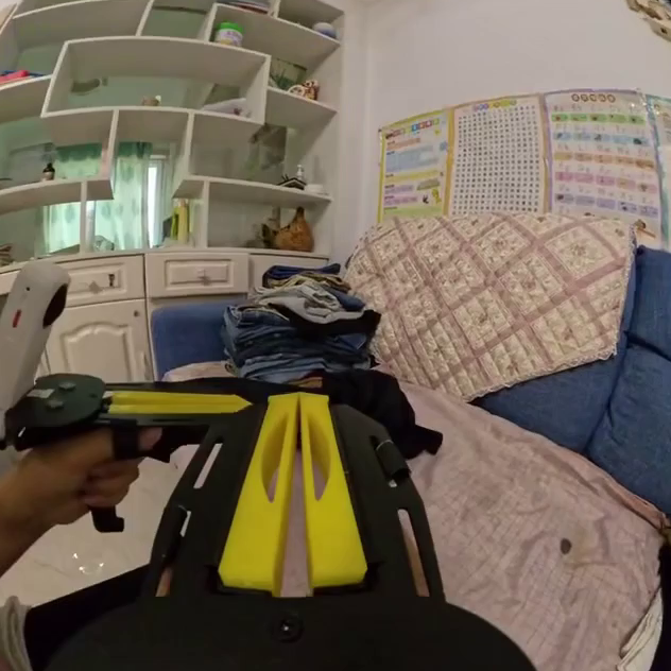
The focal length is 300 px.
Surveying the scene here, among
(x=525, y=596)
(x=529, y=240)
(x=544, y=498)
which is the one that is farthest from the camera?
(x=529, y=240)

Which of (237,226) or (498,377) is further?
(237,226)

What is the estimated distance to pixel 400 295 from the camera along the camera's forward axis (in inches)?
48.42

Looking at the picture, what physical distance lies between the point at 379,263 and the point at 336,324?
0.44 meters

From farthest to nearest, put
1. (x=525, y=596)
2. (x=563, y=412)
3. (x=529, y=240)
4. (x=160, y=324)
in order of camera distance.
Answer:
(x=160, y=324)
(x=529, y=240)
(x=563, y=412)
(x=525, y=596)

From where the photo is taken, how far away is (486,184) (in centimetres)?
144.8

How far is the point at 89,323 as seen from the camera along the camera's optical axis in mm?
1343

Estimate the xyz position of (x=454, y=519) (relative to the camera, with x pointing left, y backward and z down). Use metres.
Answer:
(-0.238, -0.467, 0.334)

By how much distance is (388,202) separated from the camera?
6.538 ft

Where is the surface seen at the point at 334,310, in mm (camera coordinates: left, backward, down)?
(2, -1156, -97)

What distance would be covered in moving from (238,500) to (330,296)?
111.2 cm

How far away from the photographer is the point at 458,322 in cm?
98.6

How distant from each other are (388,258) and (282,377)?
729 millimetres

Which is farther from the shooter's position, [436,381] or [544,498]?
[436,381]

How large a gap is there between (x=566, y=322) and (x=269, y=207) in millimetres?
2184

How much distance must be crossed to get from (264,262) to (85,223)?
110.5cm

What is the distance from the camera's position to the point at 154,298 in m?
1.51

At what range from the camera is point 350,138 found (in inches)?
80.05

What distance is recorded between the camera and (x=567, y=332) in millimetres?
719

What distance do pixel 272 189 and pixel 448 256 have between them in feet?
4.23

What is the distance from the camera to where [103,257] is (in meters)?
1.33

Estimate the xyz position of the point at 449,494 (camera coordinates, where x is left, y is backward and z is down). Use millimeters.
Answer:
(-249, -541, 319)

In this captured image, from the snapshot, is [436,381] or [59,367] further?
[59,367]
